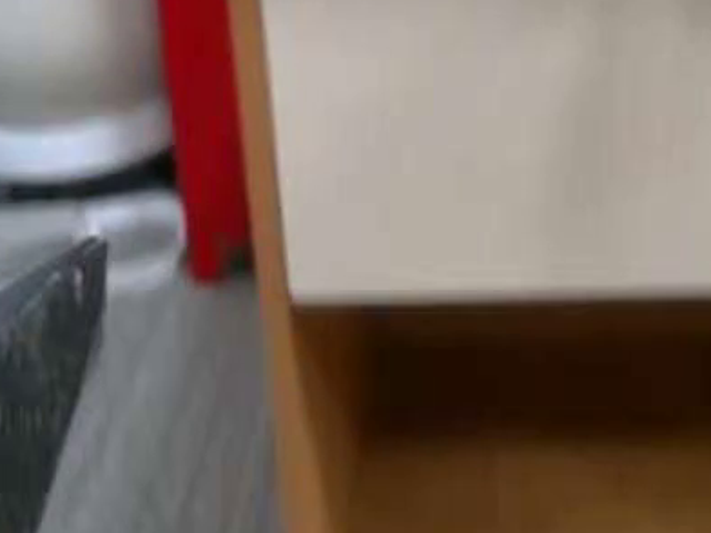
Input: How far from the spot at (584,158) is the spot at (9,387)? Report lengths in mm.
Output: 282
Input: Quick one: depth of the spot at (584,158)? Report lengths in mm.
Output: 347
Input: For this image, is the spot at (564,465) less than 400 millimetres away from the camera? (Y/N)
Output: N
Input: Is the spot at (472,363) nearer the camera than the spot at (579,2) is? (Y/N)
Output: N
